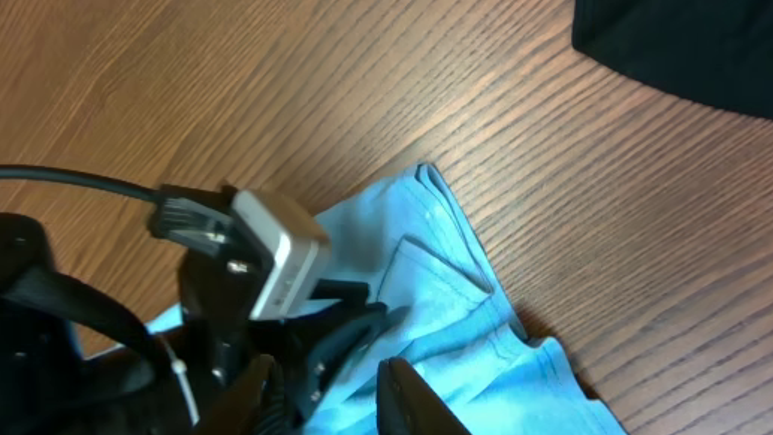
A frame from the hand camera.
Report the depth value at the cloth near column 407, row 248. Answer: 32.1 cm
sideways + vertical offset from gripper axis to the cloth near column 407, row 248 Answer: Right: 5.1 cm, down: 8.9 cm
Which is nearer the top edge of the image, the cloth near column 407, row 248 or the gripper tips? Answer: The cloth near column 407, row 248
